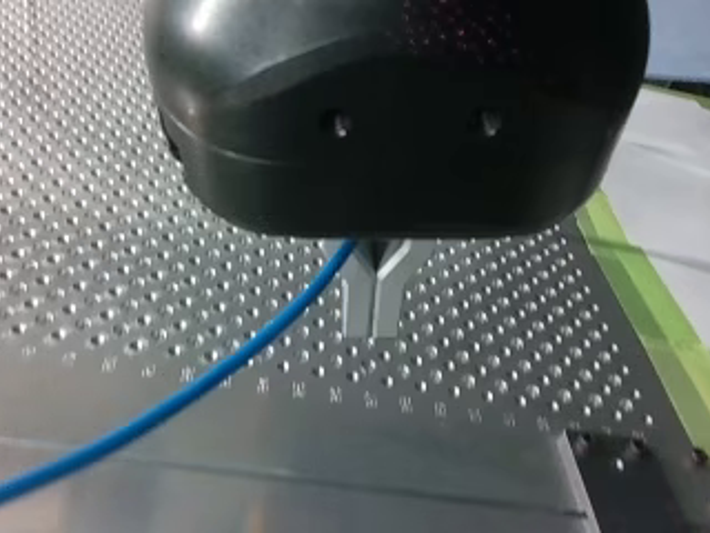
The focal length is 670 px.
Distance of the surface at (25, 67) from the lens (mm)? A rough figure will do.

569 mm, roughly.

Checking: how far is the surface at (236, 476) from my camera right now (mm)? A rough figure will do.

Approximately 308 mm.

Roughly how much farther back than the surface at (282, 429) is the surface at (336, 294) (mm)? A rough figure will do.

It's 96 mm farther away.

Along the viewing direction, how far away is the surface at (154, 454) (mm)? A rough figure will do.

I'd say 307 mm.

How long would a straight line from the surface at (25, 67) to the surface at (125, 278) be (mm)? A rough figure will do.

approx 287 mm

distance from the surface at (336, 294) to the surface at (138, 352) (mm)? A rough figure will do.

133 mm or so.

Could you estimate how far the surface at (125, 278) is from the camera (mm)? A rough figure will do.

Roughly 395 mm from the viewpoint.

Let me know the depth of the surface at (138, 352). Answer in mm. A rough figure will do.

About 353 mm from the camera.

